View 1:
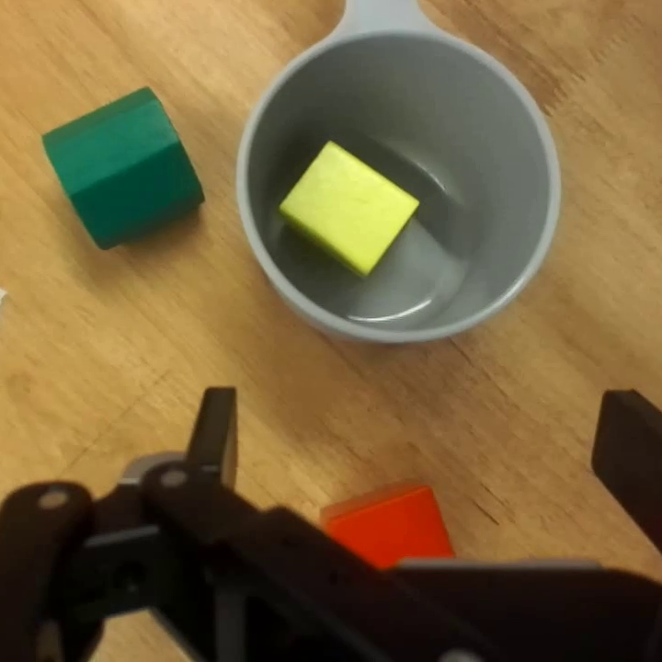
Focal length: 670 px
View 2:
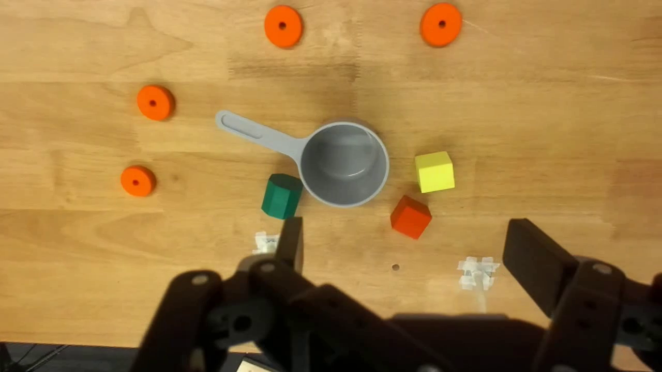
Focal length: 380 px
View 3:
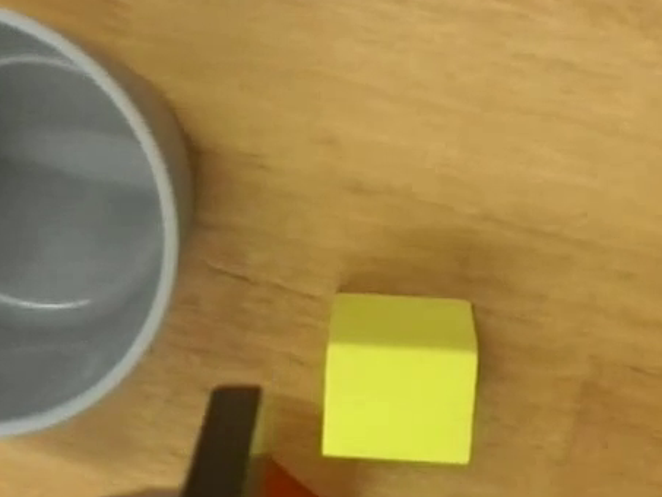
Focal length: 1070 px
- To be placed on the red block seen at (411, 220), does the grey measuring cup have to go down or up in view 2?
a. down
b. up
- a
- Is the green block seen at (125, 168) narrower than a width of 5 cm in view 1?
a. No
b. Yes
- b
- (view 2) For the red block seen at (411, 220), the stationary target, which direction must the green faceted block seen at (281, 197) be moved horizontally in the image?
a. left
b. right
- b
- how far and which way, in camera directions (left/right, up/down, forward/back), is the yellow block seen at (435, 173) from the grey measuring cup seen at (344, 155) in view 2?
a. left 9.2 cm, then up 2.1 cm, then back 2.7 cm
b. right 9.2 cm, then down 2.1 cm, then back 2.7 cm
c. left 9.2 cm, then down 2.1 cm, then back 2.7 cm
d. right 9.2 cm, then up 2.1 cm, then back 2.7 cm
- b
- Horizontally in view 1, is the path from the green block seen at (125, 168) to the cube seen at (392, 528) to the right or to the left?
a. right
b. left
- a
